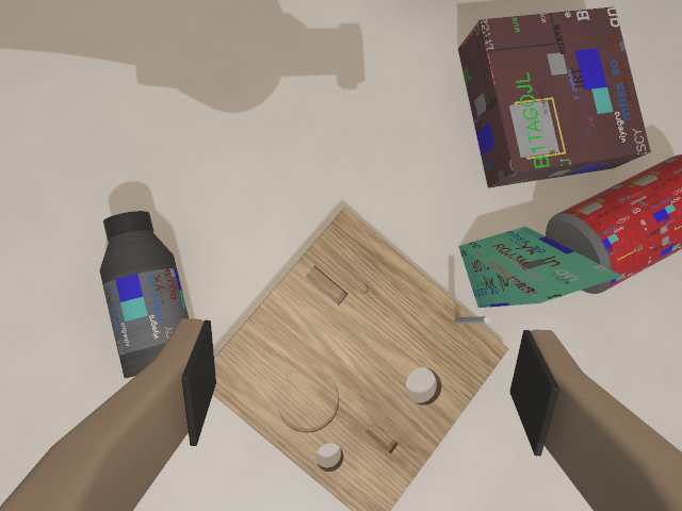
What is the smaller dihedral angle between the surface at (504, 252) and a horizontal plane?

~62°

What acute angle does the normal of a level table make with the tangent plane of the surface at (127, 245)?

~62°

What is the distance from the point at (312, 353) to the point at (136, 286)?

~128 mm

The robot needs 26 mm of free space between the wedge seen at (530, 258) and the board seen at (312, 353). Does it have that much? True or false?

false

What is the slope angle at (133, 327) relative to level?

~18°

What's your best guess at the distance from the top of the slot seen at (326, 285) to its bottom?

~8 mm

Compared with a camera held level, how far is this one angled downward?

~78°

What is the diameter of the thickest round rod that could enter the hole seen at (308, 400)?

~44 mm

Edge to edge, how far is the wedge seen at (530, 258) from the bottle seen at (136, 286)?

~209 mm

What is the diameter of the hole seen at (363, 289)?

~7 mm

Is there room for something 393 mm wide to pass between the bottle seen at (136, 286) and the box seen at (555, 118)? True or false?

false

